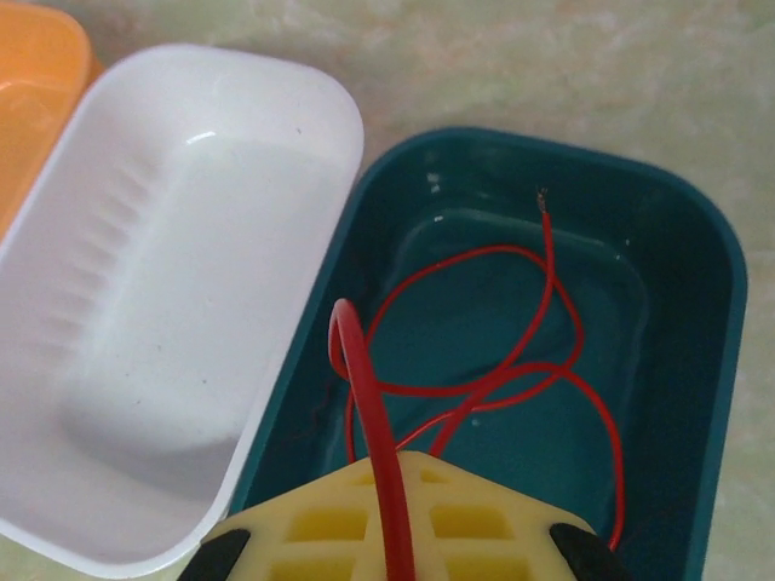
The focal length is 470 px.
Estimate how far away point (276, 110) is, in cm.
27.2
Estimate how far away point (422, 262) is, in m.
0.265
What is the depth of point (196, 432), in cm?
25.9
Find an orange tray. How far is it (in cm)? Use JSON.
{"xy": [50, 65], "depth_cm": 31.9}
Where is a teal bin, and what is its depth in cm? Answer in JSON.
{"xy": [652, 266], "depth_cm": 23.2}
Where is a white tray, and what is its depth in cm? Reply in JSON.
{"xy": [165, 245], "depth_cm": 29.2}
